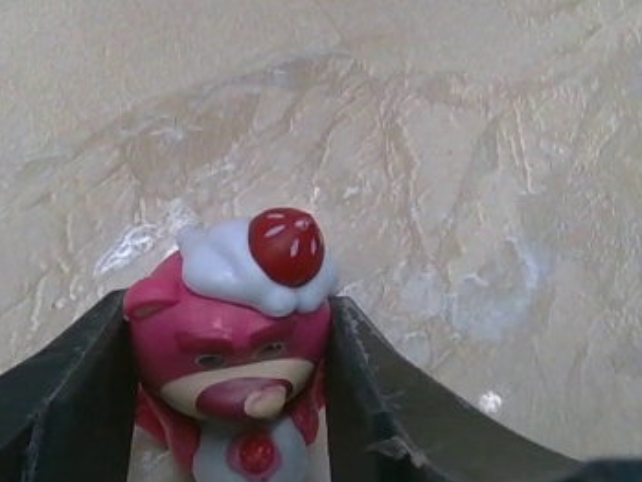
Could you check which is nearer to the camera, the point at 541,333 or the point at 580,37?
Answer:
The point at 541,333
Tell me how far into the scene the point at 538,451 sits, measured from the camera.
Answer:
About 7.6 centimetres
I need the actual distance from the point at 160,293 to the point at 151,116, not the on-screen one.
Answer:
About 7.7 centimetres
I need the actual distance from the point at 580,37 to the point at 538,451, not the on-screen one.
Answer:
About 17.9 centimetres
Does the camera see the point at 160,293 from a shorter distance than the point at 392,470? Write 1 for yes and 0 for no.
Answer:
0
